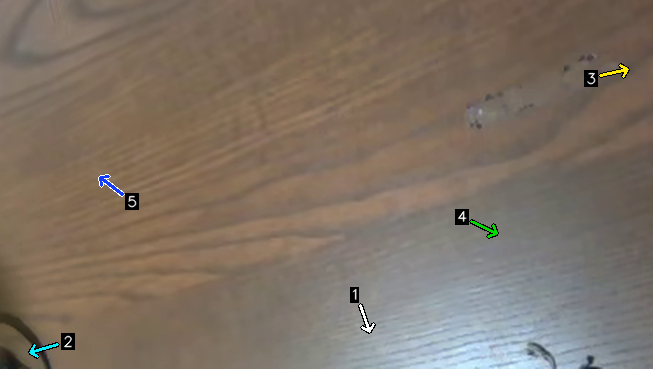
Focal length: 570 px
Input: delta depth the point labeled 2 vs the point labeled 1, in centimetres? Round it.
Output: Roughly 12 cm.
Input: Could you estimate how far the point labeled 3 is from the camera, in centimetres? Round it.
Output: Roughly 32 cm.
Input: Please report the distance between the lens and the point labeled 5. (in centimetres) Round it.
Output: Roughly 46 cm.
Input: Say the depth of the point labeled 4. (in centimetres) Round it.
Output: Roughly 35 cm.
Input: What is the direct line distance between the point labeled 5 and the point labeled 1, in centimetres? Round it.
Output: Roughly 25 cm.
